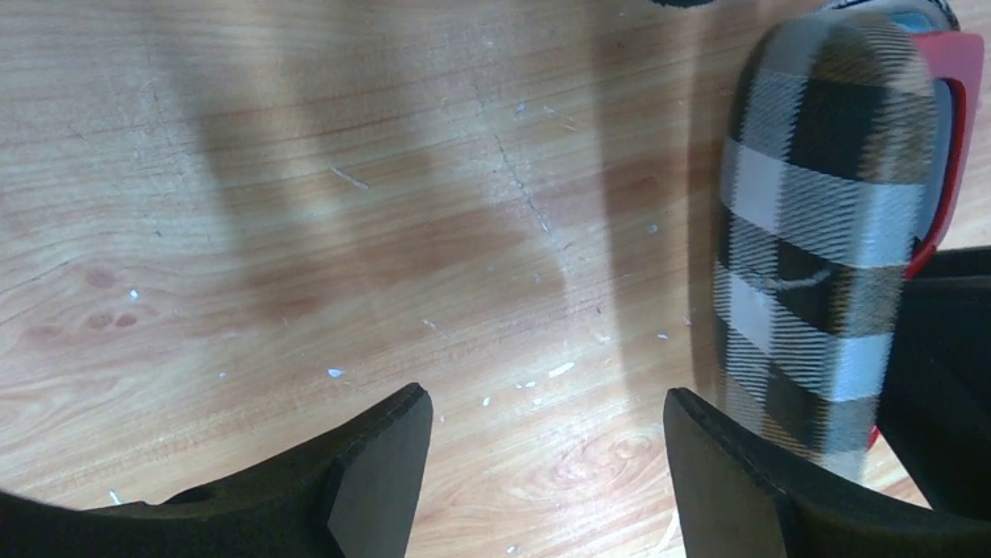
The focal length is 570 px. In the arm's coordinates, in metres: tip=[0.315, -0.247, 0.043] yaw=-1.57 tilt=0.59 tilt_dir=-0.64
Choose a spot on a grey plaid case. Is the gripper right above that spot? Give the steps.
Grey plaid case: pixel (832, 119)
Spot straight below the gripper: (509, 342)
Error right in the image ≈ 0.059 m
Error up in the image ≈ 0.069 m
Image right, in the arm's axes = (cos(yaw), sin(yaw)) = (cos(-1.57), sin(-1.57)) = (0.001, -1.000)
Image up, in the arm's axes = (-sin(yaw), cos(yaw)) = (1.000, 0.001)
Move = error right × image right + error up × image up = 0.059 × (0.001, -1.000) + 0.069 × (1.000, 0.001) = (0.069, -0.059) m
Goal = tip + move = (0.315, -0.247) + (0.069, -0.059) = (0.384, -0.306) m
Distance to move = √(0.069² + (-0.059)²) = 0.091 m
Lined up (within 0.02 m)? 0.091 ≥ 0.02, so no
